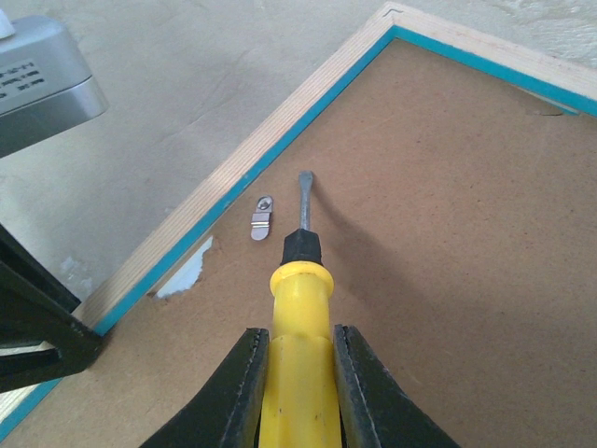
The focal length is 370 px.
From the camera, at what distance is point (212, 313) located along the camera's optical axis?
0.151m

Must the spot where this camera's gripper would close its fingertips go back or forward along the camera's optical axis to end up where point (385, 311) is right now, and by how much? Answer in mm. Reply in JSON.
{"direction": "forward", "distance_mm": 41}

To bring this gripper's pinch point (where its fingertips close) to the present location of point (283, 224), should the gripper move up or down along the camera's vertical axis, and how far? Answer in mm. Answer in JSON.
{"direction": "up", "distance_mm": 32}

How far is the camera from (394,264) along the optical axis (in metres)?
0.143

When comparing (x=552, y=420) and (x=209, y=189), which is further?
(x=209, y=189)

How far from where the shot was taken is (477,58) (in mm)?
173

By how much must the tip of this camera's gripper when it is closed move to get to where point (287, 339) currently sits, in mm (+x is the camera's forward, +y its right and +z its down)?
(-8, -3, -5)

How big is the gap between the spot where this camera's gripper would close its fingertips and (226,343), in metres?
0.059

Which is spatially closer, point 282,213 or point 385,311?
point 385,311

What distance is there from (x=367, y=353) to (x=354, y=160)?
0.107m

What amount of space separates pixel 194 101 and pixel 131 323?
134 millimetres

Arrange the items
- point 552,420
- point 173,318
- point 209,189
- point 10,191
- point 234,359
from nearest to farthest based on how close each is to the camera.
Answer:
point 234,359, point 552,420, point 173,318, point 209,189, point 10,191

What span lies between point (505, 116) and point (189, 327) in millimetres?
165

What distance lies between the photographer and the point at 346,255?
0.149 m

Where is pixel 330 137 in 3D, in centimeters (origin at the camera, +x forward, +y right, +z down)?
(17.7, 1.5, -4.1)

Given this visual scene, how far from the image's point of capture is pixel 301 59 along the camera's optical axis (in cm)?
21.5

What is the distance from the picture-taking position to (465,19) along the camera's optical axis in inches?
7.85

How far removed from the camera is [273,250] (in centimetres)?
15.7

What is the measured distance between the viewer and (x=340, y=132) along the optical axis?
0.178m

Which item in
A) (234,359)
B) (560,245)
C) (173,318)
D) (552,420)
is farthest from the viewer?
(173,318)

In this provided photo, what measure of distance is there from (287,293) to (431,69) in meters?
0.145

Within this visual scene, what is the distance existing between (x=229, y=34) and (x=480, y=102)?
166 mm

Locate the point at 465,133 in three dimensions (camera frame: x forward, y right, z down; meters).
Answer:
(0.163, 0.075, -0.039)

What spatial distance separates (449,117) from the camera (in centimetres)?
16.8

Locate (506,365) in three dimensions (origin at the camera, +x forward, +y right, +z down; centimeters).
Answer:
(12.0, 6.9, 4.8)

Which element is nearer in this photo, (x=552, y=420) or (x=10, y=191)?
(x=552, y=420)

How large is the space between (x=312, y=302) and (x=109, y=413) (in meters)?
0.106
